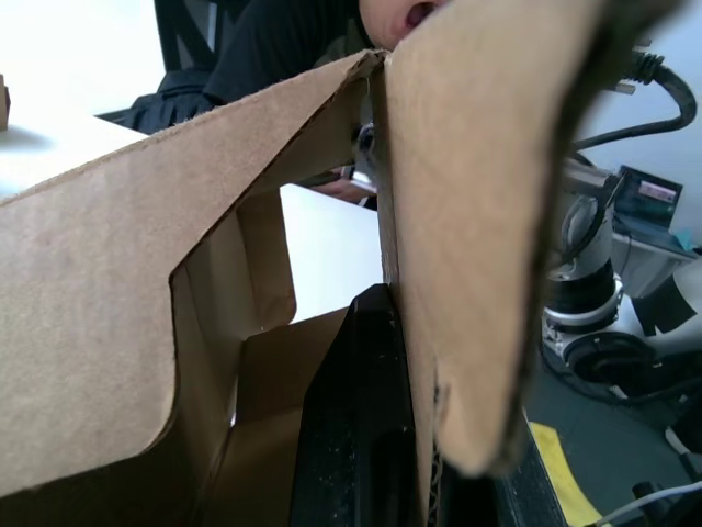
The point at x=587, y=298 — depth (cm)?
About 30.0 cm
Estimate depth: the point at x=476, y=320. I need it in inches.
About 1.9 in
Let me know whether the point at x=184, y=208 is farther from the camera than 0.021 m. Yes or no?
Yes
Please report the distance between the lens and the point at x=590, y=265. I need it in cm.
About 28.3 cm
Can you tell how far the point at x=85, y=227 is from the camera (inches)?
About 2.0 in
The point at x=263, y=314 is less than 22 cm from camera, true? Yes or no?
Yes
